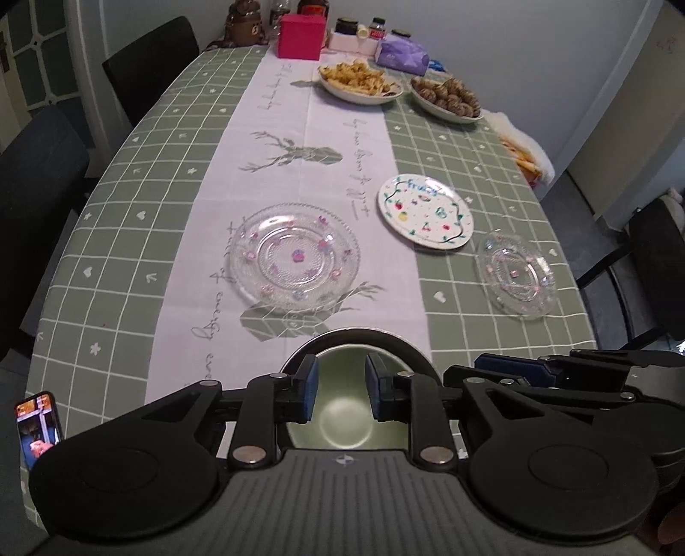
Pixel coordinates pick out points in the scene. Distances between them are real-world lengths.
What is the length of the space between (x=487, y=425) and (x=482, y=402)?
12 millimetres

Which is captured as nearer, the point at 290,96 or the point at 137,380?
the point at 137,380

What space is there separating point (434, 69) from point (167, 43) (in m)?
0.822

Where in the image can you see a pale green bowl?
(342, 410)

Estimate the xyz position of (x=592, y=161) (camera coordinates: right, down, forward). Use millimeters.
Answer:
(2085, -1041, 1918)

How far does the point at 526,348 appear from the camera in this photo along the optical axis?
1.188ft

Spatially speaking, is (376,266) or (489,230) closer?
(376,266)

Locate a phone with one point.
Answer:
(36,427)

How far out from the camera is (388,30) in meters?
0.803

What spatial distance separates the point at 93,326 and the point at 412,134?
61.4 centimetres

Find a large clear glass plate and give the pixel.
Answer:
[295, 256]

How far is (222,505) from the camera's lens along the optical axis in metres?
0.043

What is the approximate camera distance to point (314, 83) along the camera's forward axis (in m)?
0.622

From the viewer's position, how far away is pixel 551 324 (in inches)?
15.34

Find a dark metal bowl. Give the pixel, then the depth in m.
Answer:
(355, 334), 0.232 m

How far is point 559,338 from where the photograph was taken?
0.380 metres

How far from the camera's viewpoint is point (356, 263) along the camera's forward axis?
381 mm

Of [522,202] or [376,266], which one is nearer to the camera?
[376,266]

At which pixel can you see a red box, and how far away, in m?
(299, 36), 0.643 m

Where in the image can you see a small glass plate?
(516, 273)

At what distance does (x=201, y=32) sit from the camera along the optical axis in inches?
28.19

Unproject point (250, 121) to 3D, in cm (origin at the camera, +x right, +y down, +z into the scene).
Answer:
(-16.7, -29.5, 50.4)

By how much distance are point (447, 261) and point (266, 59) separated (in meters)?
0.720
